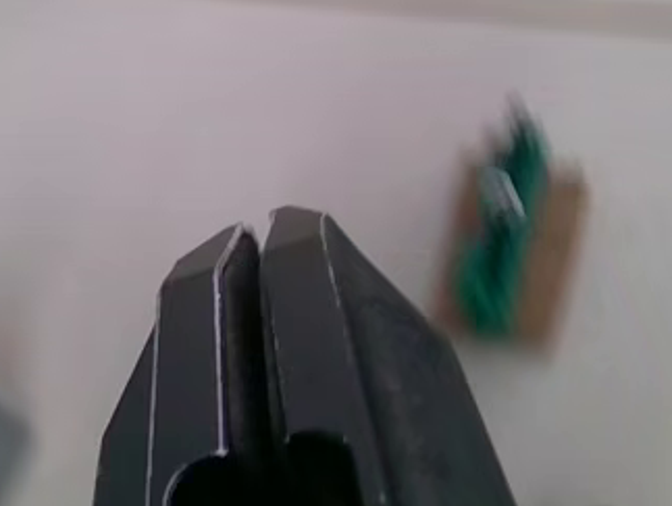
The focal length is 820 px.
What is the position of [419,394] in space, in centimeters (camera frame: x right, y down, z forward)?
(0.7, 1.1, 6.8)

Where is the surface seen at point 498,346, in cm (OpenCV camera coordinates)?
(3.3, 1.9, 17.6)

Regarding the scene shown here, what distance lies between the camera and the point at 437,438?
6.5 centimetres

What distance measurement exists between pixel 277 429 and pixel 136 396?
0.044ft

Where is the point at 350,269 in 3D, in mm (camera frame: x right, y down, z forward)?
(1, 1, 78)

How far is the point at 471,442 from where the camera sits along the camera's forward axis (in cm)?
6.8

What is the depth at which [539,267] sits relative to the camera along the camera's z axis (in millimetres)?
183

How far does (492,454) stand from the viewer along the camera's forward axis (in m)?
0.069

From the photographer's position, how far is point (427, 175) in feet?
0.650

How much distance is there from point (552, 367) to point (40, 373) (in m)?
0.107

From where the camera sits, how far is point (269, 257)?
8.1cm

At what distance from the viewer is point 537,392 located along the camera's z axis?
172mm

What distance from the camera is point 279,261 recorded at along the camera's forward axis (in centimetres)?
8.0

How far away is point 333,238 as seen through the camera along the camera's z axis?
0.269ft
